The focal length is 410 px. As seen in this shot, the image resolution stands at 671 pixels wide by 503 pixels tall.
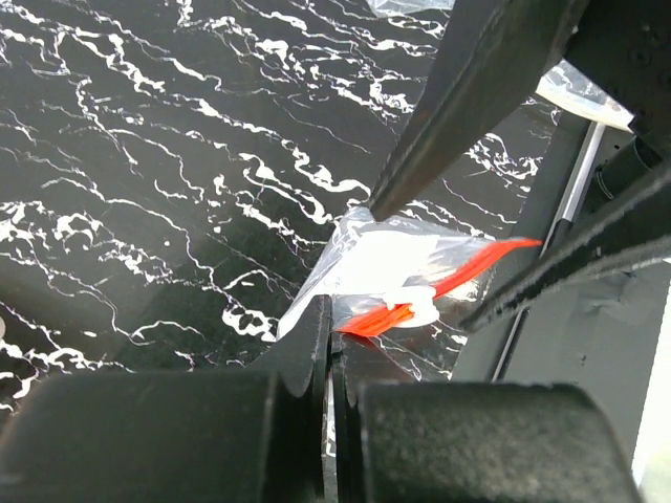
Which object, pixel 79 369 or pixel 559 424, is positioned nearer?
pixel 559 424

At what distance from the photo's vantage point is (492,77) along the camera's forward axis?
0.099m

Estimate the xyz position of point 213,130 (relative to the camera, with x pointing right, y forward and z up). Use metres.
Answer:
(-0.136, 0.447, 0.137)

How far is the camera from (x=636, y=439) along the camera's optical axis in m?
0.341

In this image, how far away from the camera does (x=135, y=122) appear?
44.5 centimetres

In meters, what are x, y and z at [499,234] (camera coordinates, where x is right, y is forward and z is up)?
(0.166, 0.417, 0.022)

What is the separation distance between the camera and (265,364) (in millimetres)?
85

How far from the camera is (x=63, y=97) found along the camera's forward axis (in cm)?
45.3

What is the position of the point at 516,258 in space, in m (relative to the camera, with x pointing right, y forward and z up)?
(0.180, 0.409, -0.003)

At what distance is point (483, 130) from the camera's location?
12.2 cm

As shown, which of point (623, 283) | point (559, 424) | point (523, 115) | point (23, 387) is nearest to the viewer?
point (559, 424)

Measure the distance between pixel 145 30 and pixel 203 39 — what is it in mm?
74

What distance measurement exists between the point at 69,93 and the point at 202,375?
0.546 metres

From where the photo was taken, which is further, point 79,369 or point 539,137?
point 539,137

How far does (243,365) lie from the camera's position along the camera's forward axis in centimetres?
35.1

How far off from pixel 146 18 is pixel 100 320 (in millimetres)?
391

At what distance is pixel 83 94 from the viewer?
456mm

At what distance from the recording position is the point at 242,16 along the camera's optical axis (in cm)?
52.4

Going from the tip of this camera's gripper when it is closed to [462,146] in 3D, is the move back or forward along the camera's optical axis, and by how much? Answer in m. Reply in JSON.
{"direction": "back", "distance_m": 0.029}

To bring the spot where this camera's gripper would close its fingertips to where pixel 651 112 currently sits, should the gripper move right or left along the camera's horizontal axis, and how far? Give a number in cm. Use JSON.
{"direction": "right", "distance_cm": 9.0}

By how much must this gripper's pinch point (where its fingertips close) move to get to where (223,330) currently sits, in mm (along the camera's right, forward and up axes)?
(-98, 211, -47)

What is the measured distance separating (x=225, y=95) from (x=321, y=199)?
17.5cm

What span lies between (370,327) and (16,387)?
1.184 ft

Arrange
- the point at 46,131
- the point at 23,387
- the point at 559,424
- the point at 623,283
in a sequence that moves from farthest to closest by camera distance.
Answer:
the point at 46,131
the point at 623,283
the point at 23,387
the point at 559,424

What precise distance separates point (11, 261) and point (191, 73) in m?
0.276

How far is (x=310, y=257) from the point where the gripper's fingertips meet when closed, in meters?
0.246

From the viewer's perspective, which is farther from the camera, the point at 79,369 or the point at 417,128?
the point at 79,369
